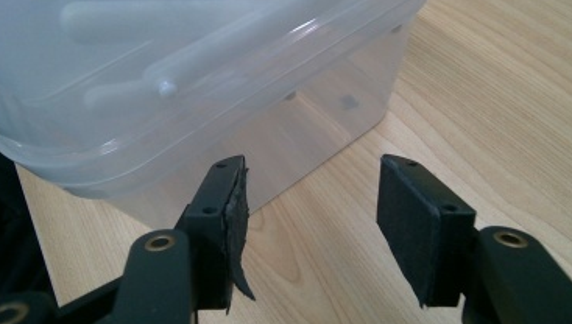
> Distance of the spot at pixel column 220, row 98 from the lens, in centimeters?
11.5
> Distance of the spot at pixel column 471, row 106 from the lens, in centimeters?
22.4
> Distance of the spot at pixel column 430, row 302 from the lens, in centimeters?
7.6
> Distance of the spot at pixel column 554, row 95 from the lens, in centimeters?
22.2
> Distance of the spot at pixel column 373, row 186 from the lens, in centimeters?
20.5
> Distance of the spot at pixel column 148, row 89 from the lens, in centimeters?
10.2
